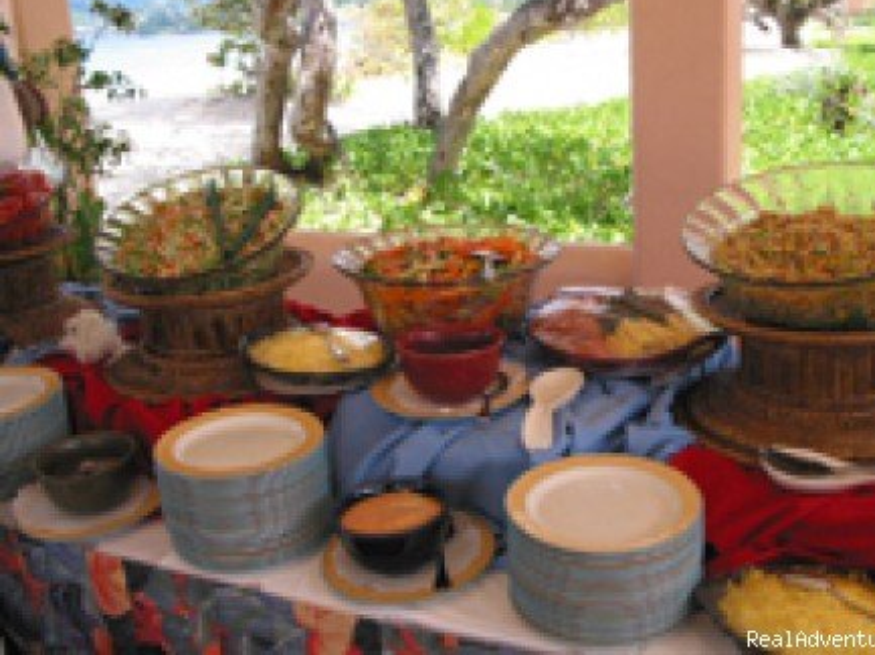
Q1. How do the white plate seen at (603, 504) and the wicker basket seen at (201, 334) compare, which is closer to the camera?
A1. the white plate

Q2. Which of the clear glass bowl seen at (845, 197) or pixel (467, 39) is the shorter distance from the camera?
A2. the clear glass bowl seen at (845, 197)

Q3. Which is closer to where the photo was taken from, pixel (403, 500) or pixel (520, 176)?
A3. pixel (403, 500)

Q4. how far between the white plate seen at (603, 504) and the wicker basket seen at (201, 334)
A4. about 0.80 m

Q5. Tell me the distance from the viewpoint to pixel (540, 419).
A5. about 2.06 m

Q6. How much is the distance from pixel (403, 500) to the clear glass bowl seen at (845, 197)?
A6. about 0.76 m

